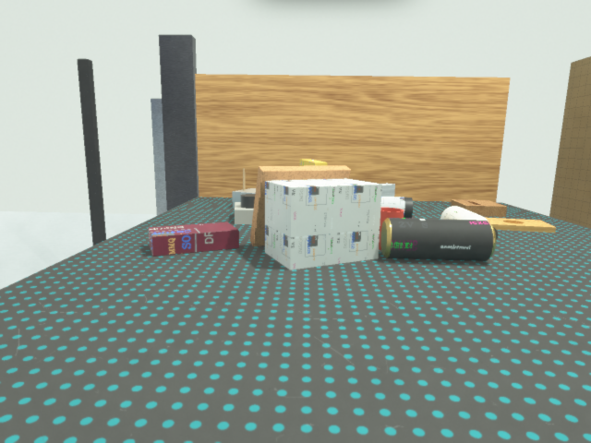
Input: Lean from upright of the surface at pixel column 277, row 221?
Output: about 0 deg
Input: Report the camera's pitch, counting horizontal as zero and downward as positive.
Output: about 11 deg
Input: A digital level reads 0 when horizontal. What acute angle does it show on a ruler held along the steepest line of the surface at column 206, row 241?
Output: about 90 deg
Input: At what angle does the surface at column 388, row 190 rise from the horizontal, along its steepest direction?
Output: about 90 deg
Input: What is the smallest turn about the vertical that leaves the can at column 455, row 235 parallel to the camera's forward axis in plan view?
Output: about 87 deg
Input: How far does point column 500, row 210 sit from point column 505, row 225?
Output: about 6.1 inches
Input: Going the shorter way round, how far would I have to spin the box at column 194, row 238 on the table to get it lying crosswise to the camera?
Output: about 25 deg
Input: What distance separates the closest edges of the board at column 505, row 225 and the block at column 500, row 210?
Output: about 2.8 inches
